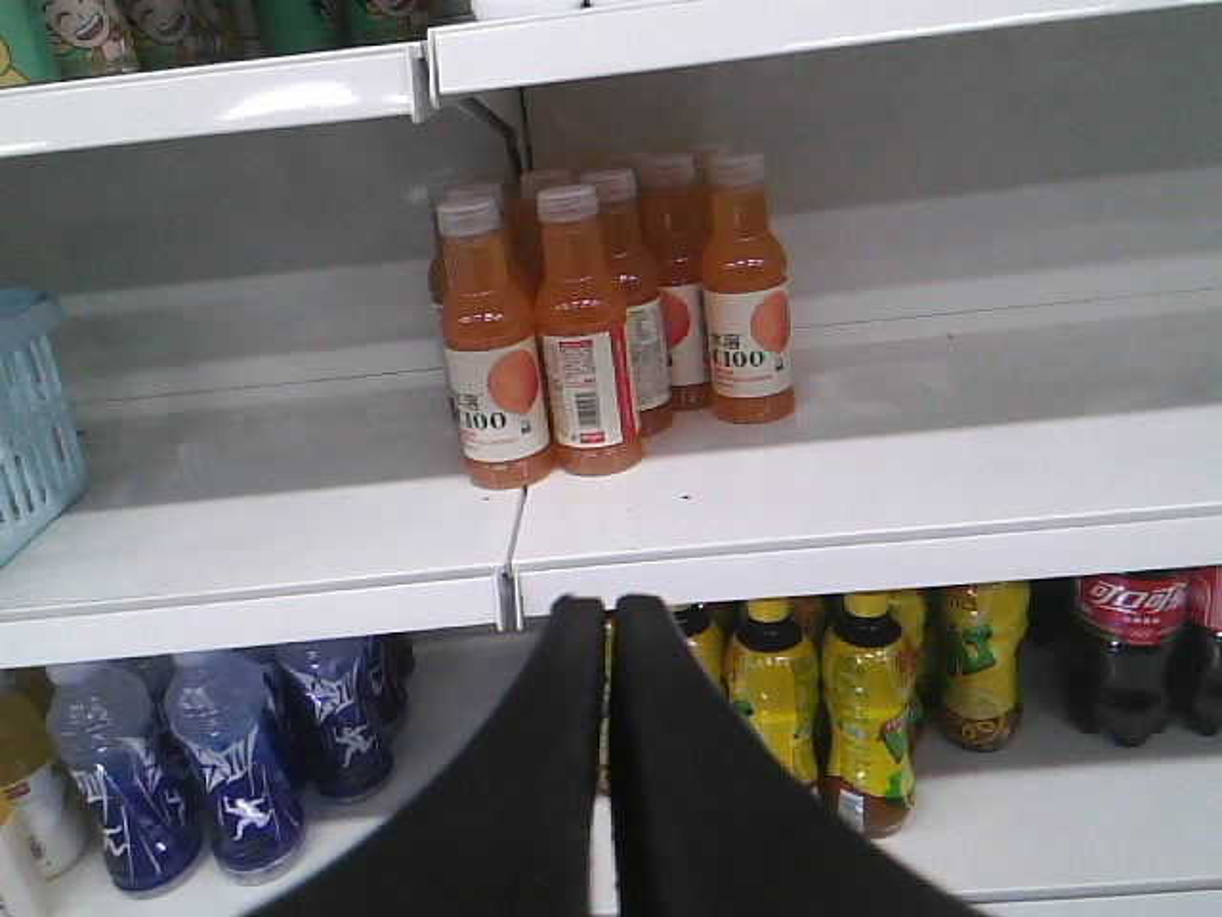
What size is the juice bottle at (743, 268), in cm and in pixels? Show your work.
Real span ≈ 19.9 cm
Edges: (737, 153), (753, 423)
Span in pixels = √((753 - 737)² + (423 - 153)²) = 270 px
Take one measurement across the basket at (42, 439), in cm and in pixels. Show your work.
Real span ≈ 16.6 cm
Edges: (42, 295), (42, 528)
Span in pixels = 528 - 295 = 233 px
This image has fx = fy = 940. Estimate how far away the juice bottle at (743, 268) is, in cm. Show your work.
Depth = focal length · real span / span in pixels = 940 · 19.9 / 270 = 69.3 cm
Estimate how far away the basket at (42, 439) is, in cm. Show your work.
Depth = focal length · real span / span in pixels = 940 · 16.6 / 233 = 67.0 cm
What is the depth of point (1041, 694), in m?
0.832
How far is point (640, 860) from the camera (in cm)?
7.5
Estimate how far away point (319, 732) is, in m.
0.792
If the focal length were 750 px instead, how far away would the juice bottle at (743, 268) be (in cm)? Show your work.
Depth = focal length · real span / span in pixels = 750 · 19.9 / 270 = 55.3 cm
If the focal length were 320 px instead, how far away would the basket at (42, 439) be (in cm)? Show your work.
Depth = focal length · real span / span in pixels = 320 · 16.6 / 233 = 22.8 cm
